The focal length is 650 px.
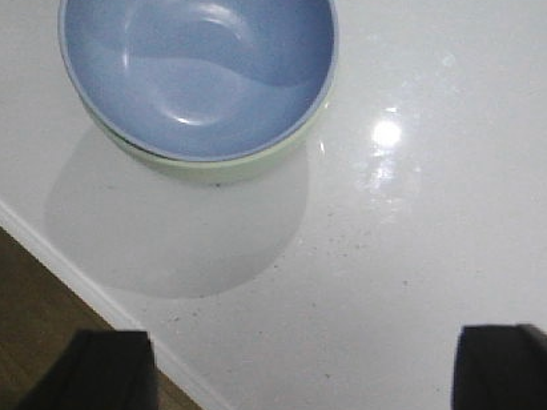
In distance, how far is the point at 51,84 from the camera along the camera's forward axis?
396mm

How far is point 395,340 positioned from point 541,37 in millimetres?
222

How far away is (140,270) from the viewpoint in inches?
13.55

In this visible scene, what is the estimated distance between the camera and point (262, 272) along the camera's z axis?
0.344 metres

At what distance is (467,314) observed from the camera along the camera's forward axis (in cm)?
33.5

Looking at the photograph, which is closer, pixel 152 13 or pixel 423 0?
pixel 152 13

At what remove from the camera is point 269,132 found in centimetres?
35.5

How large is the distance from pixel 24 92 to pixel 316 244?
0.641ft

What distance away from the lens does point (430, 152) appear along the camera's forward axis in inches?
14.83

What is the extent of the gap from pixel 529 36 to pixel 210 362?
28.2 cm

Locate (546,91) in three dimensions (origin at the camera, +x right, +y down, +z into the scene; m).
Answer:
(0.166, -0.069, 0.396)

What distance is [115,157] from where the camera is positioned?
37.4cm

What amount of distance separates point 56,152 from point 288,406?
0.191 meters

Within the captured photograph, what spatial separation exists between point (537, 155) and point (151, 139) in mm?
219

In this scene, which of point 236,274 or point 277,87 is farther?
point 277,87

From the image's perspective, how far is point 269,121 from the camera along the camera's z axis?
0.359 metres

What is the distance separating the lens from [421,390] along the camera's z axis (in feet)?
1.046

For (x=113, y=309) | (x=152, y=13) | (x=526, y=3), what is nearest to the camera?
(x=113, y=309)

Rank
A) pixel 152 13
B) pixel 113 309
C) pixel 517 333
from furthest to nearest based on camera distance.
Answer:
pixel 152 13 → pixel 113 309 → pixel 517 333

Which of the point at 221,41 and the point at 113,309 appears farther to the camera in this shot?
the point at 221,41

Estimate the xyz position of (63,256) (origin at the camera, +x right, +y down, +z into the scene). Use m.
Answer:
(-0.111, 0.027, 0.350)

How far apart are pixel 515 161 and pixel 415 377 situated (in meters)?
0.140

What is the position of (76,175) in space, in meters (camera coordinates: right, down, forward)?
(-0.109, -0.017, 0.369)
